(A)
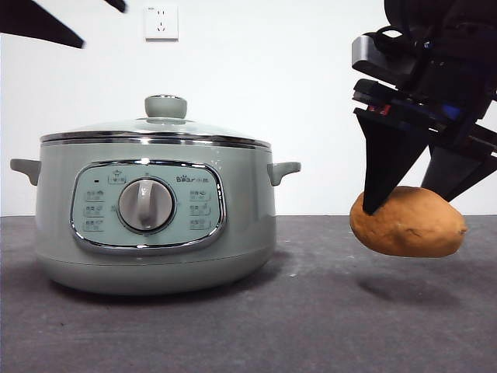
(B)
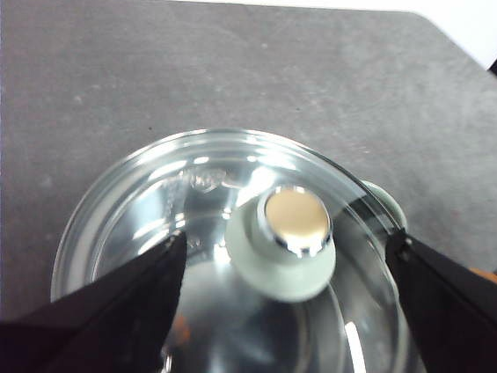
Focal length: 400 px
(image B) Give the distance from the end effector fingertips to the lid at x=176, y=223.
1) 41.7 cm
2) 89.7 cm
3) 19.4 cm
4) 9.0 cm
3) 19.4 cm
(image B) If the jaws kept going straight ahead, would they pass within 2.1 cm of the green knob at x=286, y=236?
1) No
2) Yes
1) No
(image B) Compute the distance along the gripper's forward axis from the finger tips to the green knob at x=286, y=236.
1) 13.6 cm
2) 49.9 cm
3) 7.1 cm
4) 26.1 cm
3) 7.1 cm
